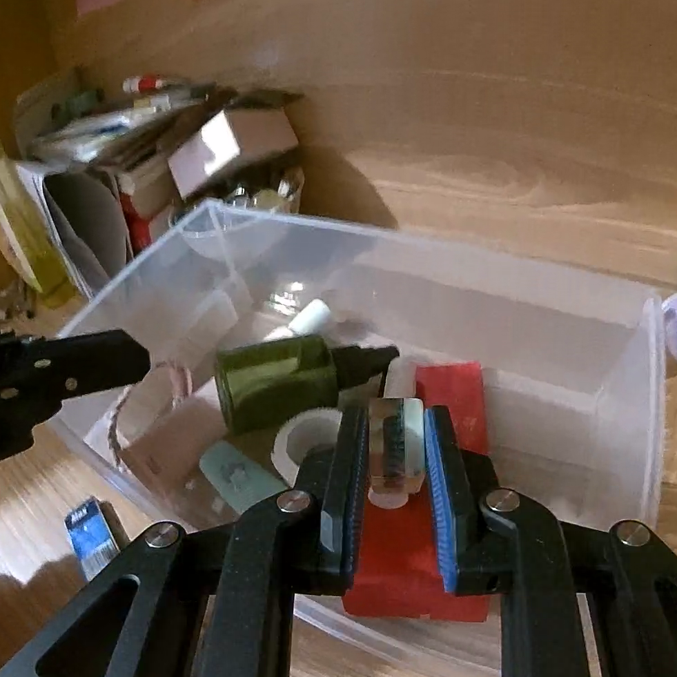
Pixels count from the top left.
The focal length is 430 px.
> To pick up the dark green bottle at (273, 381), how wide is it across? In mm, please. Return JSON.
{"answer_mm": 33}
